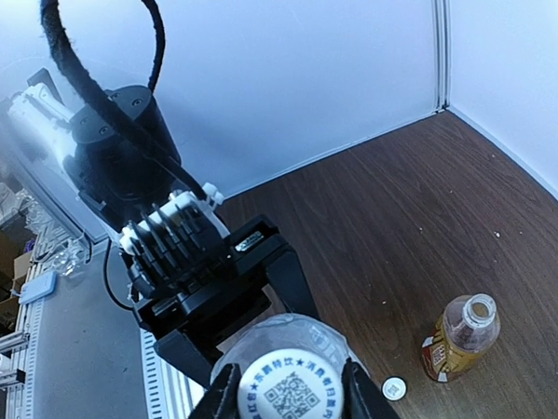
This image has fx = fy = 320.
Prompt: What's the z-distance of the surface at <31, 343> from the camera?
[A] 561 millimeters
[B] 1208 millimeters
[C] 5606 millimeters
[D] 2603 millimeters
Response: A

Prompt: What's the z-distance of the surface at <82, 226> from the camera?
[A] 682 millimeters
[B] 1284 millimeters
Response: A

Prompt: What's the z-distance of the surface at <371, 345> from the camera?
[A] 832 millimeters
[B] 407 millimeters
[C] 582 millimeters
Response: B

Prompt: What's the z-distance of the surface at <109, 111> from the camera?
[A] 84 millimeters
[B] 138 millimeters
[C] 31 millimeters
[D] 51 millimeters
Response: A

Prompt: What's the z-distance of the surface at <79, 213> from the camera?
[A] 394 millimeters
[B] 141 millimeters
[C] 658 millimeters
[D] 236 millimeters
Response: C

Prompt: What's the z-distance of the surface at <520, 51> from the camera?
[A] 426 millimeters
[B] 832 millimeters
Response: A

